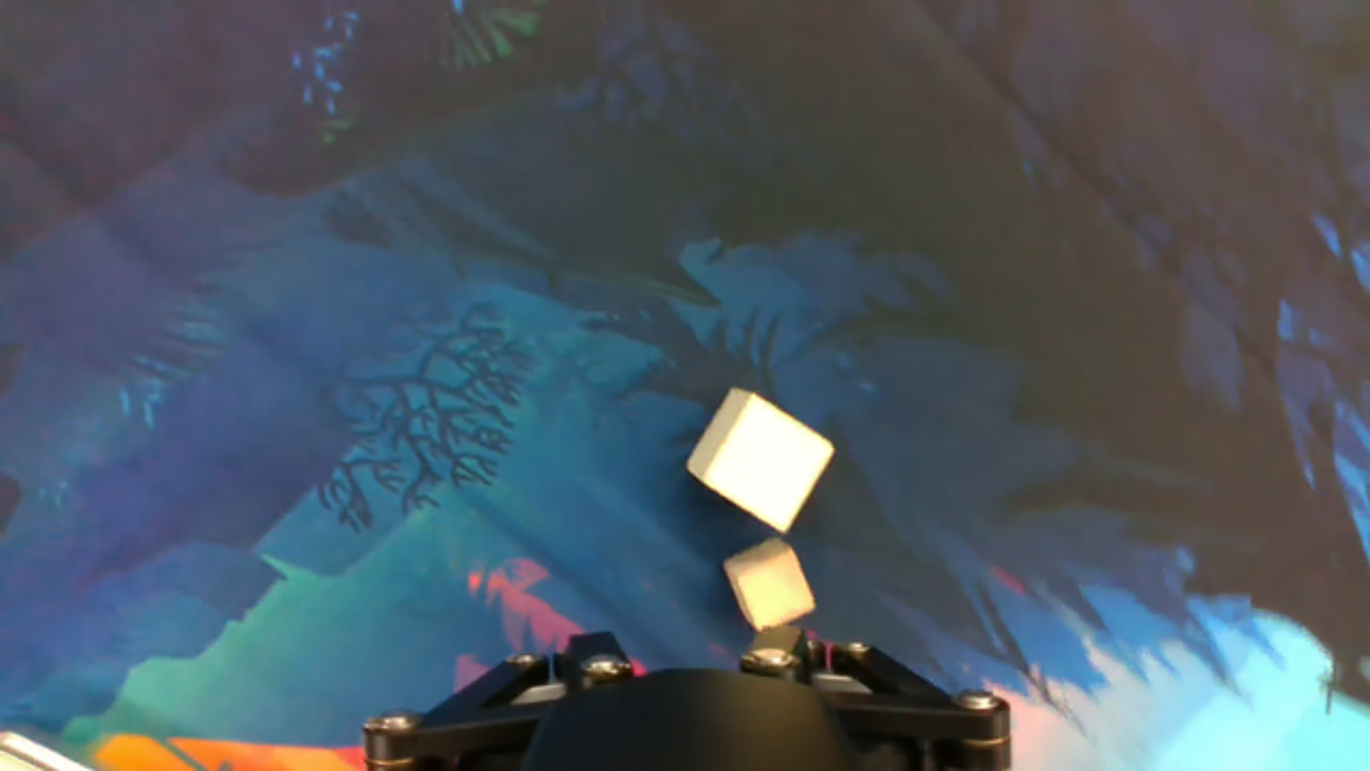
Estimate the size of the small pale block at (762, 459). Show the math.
Real size ≈ 3.8 cm
Edge pixels: (710, 427), (812, 490)
Size in pixels = √((812 - 710)² + (490 - 427)²) = 120 px
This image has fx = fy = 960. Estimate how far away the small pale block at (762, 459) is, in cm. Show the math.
Depth = focal length × real size / size in pixels = 960 × 3.8 / 120 = 30.4 cm
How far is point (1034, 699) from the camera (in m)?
0.346
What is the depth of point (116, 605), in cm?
28.9
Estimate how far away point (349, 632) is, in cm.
30.2
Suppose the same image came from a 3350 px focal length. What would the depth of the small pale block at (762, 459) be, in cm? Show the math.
Depth = focal length × real size / size in pixels = 3350 × 3.8 / 120 = 106.1 cm
